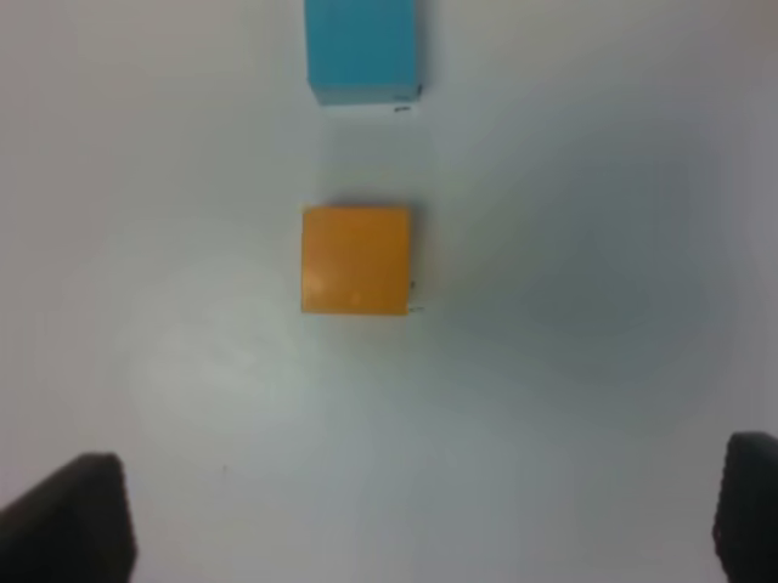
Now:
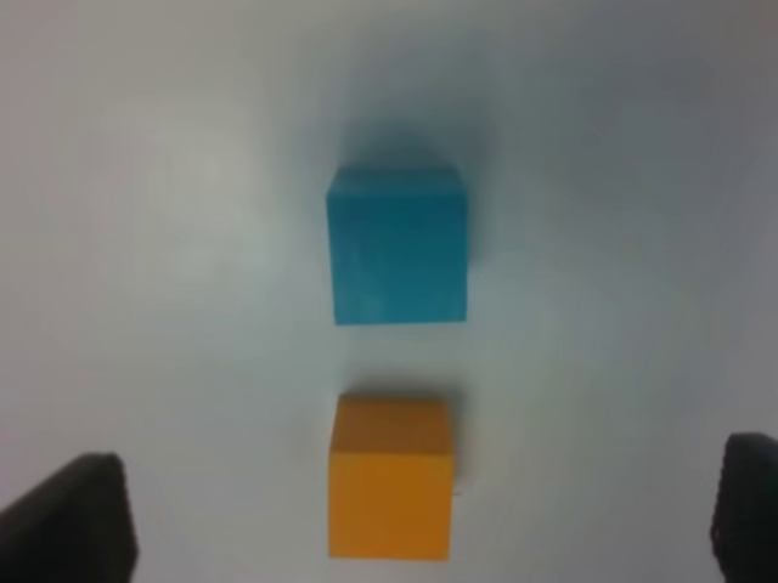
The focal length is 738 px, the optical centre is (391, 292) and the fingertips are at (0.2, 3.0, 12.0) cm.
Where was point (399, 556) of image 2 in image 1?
[362, 311]
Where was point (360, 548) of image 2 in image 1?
[328, 302]
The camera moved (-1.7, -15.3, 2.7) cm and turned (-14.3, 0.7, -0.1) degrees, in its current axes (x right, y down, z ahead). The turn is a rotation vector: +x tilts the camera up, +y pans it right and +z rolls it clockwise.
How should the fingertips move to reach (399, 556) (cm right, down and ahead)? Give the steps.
Match in image 1: (362, 311)
Lens distortion: small
Corrected for the turn = (362, 311) rotated by (14.3, -0.7, 0.1) degrees = (352, 124)
Disparity in y = 124 - 556 = -432 px
Pixels from centre = 124 - 292 = -168 px
Depth = (focal length * move down - pixels from centre * move ahead) / disparity = (738 * (-15.3) - (-168) * 2.7) / (-432) = (-11291.4 - (-453.6)) / (-432) = -10837.8 / (-432) = 25.1 cm
Right of the camera = (x - centre x) * depth / focal length = (399 - 391) * 25.1 / 738 = 0.3 cm
Down from the camera = (y - centre y) * depth / focal length = (556 - 292) * 25.1 / 738 = 9.0 cm
Offset = (right, down, depth) - fingertips = (0.3, 9.0, 25.1) - (0.2, 3.0, 12.0) = (0.1, 6.0, 13.1) cm
Would the fingertips close on that exact spot? no
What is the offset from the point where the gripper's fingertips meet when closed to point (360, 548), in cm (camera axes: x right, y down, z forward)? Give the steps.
Match in image 1: (328, 302)
Lens distortion: small
Corrected for the turn = (328, 302) rotated by (14.3, -0.7, 0.1) degrees = (317, 114)
Disparity in y = 114 - 548 = -434 px
Pixels from centre = 114 - 292 = -178 px
Depth = (focal length * move down - pixels from centre * move ahead) / disparity = (738 * (-15.3) - (-178) * 2.7) / (-434) = (-11291.4 - (-480.6)) / (-434) = -10810.8 / (-434) = 24.9 cm
Right of the camera = (x - centre x) * depth / focal length = (360 - 391) * 24.9 / 738 = -1.0 cm
Down from the camera = (y - centre y) * depth / focal length = (548 - 292) * 24.9 / 738 = 8.6 cm
Offset = (right, down, depth) - fingertips = (-1.0, 8.6, 24.9) - (0.2, 3.0, 12.0) = (-1.2, 5.6, 12.9) cm
Would the fingertips close on that exact spot? no
